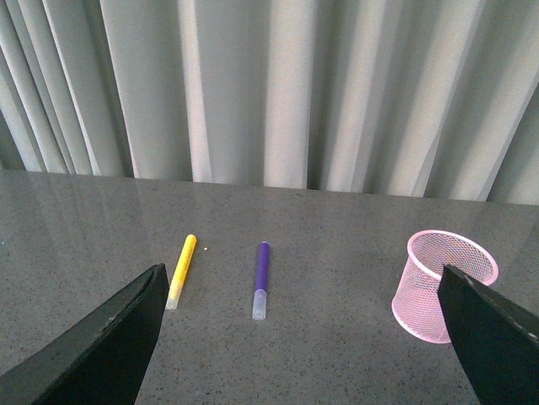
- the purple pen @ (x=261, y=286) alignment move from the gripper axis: Left 0.7 inches, down 9.2 inches.
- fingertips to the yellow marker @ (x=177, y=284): 14.0 inches.
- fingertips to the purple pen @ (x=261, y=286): 13.4 inches.
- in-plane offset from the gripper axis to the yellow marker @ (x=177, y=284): Left 4.9 inches, down 9.0 inches.
